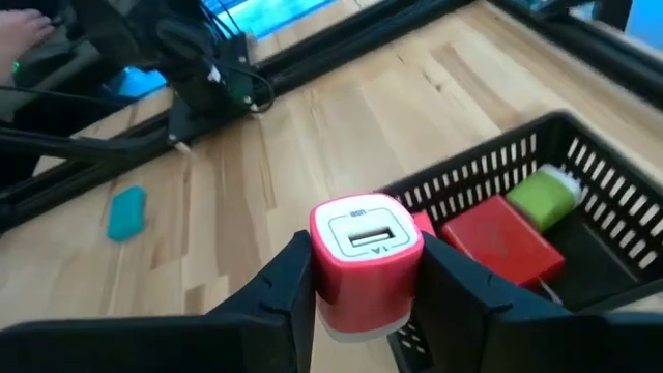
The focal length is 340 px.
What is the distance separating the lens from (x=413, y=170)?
294 millimetres

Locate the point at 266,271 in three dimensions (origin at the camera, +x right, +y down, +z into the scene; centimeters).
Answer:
(-1.6, 1.9, 7.6)

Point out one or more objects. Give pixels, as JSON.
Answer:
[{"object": "black mesh tray", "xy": [487, 165]}]

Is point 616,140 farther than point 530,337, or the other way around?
point 616,140

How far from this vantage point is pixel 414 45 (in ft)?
1.310

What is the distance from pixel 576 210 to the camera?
219 mm

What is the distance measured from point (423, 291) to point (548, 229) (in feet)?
0.571

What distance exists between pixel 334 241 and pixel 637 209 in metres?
0.187

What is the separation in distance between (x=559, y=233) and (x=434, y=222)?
0.259ft

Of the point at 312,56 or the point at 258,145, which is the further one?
the point at 312,56

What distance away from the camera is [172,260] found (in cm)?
33.2

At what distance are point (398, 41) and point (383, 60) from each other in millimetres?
36

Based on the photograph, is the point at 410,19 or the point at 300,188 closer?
the point at 300,188

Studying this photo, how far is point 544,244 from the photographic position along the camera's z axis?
19.1 centimetres

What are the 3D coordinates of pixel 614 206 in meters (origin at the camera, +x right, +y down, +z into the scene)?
(0.160, 0.010, 0.193)

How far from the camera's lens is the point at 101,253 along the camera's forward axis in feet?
1.238

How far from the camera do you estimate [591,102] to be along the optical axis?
27.1 cm

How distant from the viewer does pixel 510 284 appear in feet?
0.228
